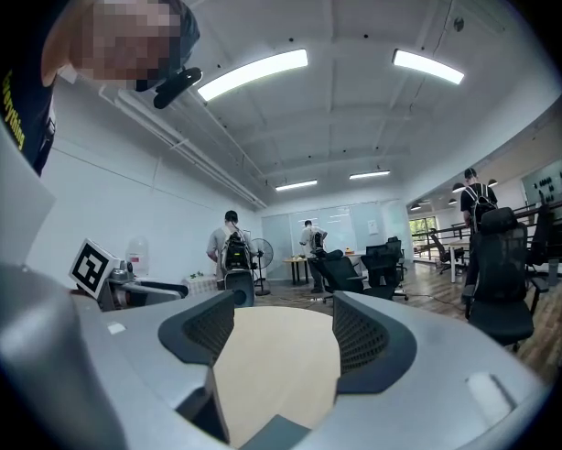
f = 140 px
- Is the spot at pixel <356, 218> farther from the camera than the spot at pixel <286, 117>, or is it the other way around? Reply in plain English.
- The spot at pixel <356, 218> is the more distant one.
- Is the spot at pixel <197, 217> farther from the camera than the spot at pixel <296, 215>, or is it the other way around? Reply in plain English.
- The spot at pixel <296, 215> is the more distant one.
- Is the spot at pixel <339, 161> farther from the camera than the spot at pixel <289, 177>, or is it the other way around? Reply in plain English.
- The spot at pixel <289, 177> is the more distant one.
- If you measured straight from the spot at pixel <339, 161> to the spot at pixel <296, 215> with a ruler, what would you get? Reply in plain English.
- Estimated: 2.3 meters.
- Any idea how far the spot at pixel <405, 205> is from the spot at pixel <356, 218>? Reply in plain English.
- About 2.0 meters apart.
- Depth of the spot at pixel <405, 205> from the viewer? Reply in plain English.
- About 3.9 meters.
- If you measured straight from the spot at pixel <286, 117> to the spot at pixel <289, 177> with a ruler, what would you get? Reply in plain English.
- Approximately 2.3 meters.
